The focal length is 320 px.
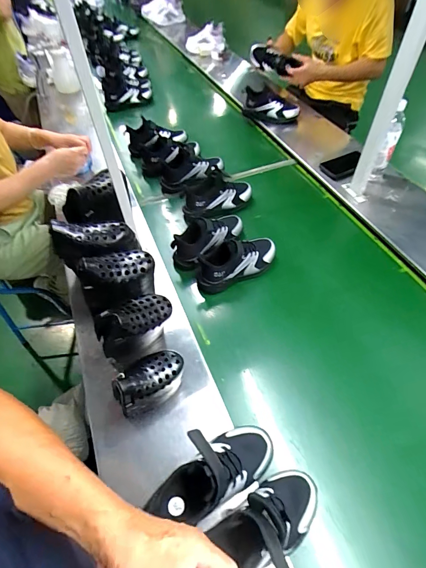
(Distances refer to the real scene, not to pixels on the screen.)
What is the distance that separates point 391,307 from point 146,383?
596mm

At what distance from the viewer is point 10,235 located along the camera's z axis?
1.036 m

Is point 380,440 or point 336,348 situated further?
point 336,348

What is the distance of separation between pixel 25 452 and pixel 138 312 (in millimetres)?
286

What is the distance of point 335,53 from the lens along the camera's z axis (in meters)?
1.260

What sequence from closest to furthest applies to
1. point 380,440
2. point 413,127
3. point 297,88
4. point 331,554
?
point 331,554 → point 380,440 → point 297,88 → point 413,127

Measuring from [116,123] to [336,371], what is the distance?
1.493 metres

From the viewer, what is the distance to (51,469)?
30.2 centimetres

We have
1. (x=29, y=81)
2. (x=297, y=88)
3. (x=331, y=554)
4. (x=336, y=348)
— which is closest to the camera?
(x=331, y=554)

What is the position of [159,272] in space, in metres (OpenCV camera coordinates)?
(-0.128, -0.027, 0.760)

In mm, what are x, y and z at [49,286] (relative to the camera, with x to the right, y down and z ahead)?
(-661, 9, 1283)

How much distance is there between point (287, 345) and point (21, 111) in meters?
2.081

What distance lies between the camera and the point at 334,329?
76.9cm

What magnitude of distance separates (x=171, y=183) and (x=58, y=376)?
1.051 meters

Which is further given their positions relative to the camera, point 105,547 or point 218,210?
point 218,210

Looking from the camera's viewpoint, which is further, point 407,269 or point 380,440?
point 407,269

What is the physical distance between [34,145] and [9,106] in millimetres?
1171

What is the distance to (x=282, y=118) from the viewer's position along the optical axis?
1.184 m

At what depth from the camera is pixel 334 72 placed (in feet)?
4.256

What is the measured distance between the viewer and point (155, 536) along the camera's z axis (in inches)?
11.44

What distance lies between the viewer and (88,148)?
1.050m

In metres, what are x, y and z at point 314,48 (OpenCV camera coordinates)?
(0.413, -0.957, 1.287)

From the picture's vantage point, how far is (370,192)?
0.927 metres
